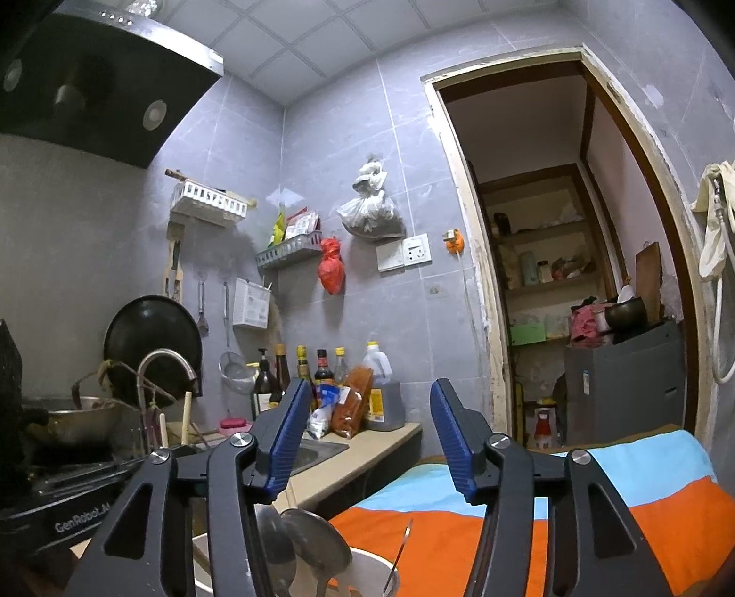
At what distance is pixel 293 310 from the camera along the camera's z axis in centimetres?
107.1

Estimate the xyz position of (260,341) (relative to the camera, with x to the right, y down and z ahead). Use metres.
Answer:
(-0.388, 0.154, 0.998)

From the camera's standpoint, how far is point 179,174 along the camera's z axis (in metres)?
0.677

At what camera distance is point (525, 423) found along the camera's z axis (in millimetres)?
1540

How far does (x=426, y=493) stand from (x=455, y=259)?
2.033 feet

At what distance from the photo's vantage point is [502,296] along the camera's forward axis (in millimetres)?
841

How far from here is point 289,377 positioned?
0.810 metres

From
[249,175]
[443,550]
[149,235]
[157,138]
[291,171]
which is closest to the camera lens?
[443,550]

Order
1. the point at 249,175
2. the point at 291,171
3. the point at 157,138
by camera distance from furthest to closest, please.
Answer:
1. the point at 291,171
2. the point at 249,175
3. the point at 157,138

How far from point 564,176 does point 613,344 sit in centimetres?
149.4

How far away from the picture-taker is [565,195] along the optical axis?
171.3cm

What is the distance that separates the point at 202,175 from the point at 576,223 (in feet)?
7.206

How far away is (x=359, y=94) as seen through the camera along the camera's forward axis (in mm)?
1060

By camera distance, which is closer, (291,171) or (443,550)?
(443,550)

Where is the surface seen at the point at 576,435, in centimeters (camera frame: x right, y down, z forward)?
(99.5, 63.7, 99.3)

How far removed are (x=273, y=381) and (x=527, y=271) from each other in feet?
5.814

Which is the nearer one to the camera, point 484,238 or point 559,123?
point 484,238

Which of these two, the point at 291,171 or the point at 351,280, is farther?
the point at 291,171

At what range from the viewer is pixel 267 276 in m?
1.085

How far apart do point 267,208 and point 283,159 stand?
0.309m

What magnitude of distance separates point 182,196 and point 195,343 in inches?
17.12

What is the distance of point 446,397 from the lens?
0.100 metres

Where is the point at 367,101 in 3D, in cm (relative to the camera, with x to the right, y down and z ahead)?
(0.0, -84.5, 103.1)
